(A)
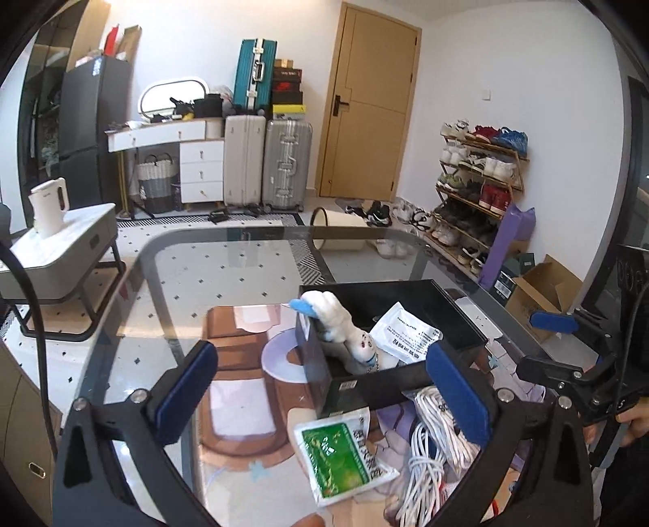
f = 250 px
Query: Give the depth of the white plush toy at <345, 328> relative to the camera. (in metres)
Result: 0.21
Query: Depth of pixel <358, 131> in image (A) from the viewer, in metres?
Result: 2.22
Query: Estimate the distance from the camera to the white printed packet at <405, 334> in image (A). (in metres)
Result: 0.27
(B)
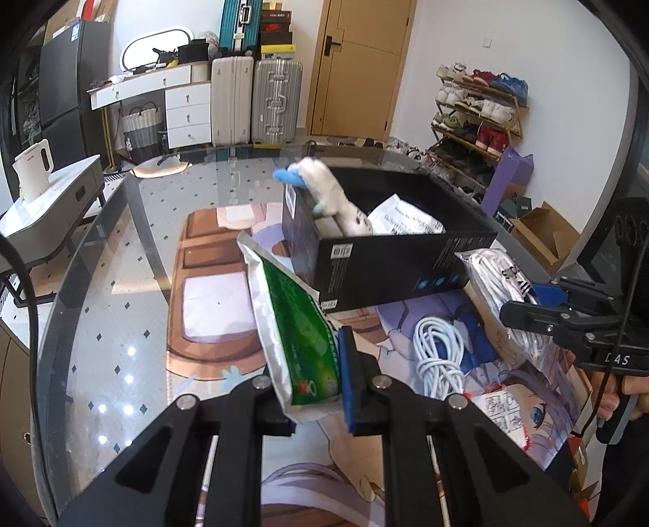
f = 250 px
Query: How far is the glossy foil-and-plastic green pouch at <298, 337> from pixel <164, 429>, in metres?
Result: 0.06
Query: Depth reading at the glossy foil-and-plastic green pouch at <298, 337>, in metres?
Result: 0.09
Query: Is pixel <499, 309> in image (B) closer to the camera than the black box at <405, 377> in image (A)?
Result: yep
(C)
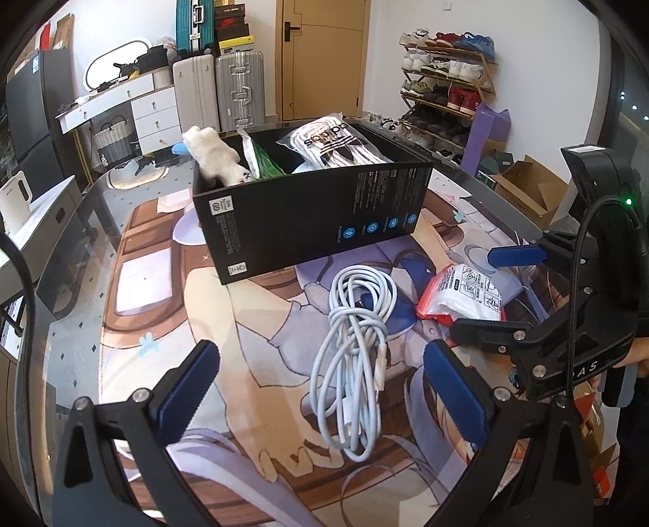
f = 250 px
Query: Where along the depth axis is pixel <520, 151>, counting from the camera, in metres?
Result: 1.03
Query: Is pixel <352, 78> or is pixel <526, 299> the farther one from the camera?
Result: pixel <352, 78>
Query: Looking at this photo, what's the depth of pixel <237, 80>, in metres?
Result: 1.31
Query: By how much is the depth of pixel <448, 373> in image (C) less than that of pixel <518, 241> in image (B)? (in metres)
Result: 0.94
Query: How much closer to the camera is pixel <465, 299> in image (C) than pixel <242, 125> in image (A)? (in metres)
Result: 1.37
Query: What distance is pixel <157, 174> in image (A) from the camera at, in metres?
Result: 1.54
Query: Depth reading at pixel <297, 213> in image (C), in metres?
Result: 0.16
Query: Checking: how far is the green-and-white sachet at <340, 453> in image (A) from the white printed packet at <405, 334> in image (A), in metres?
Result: 0.15
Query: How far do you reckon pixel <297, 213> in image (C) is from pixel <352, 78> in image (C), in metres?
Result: 2.71
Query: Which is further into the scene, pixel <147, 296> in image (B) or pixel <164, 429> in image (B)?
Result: pixel <147, 296> in image (B)
